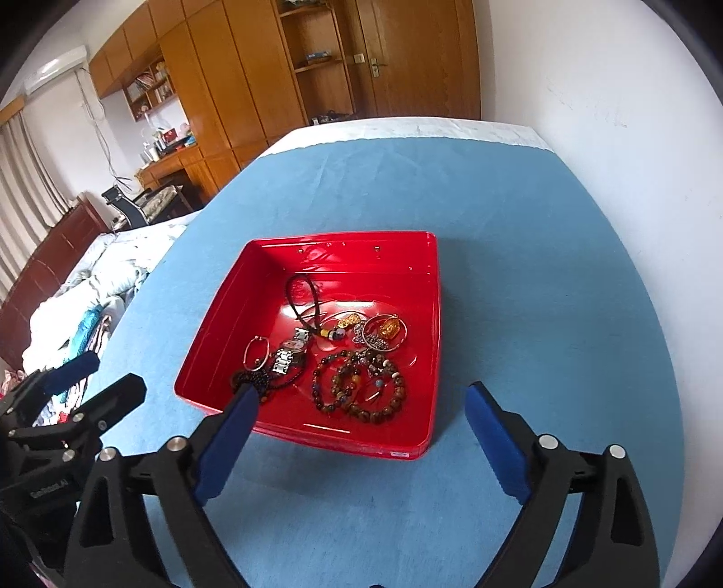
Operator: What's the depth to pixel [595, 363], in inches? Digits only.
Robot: 9
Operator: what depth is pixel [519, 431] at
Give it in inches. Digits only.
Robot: 3
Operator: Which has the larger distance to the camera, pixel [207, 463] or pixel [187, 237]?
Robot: pixel [187, 237]
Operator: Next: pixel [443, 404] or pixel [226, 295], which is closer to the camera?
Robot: pixel [443, 404]
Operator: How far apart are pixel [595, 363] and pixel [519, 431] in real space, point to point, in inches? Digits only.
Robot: 11
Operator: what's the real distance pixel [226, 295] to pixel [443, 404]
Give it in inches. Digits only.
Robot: 11
